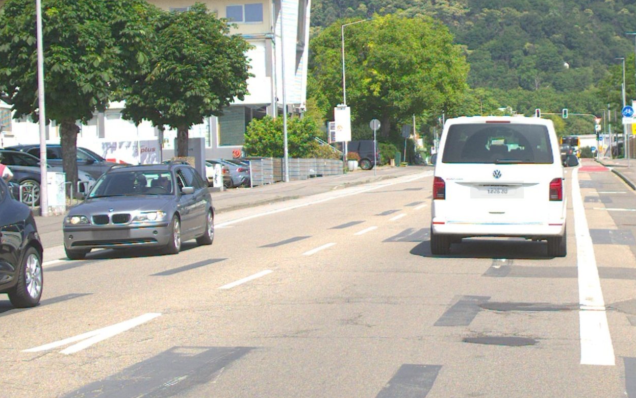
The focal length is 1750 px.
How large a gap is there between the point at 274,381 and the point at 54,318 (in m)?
4.96

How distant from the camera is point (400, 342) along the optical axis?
550 inches

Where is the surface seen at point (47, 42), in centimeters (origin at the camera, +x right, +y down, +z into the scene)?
(-725, -416, 4694)

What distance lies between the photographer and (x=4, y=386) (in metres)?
11.3

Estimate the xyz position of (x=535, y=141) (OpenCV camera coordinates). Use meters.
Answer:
(2.90, -0.76, 23.29)

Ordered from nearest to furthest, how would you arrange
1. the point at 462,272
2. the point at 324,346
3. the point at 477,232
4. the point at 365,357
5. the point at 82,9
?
the point at 365,357 < the point at 324,346 < the point at 462,272 < the point at 477,232 < the point at 82,9

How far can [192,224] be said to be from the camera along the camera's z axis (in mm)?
26957

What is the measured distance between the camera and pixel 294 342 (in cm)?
1391

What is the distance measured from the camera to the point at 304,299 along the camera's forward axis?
58.8 ft

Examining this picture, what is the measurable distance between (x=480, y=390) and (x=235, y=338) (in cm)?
343

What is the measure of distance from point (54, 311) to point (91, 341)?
2.95m

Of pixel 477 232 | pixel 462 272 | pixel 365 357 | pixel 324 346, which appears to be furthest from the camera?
pixel 477 232

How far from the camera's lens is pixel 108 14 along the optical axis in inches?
1886

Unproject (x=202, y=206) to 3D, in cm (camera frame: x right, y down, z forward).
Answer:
(-181, 13, 2759)

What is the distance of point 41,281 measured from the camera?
17.2 metres

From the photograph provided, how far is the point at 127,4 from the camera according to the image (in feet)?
158

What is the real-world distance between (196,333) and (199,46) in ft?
153

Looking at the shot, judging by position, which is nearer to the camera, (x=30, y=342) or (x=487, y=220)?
(x=30, y=342)

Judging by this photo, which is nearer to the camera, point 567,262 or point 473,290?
point 473,290

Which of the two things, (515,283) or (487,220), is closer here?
(515,283)

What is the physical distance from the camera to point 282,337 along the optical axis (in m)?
14.4

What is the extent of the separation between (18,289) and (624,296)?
6.34m

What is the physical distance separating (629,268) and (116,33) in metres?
27.3
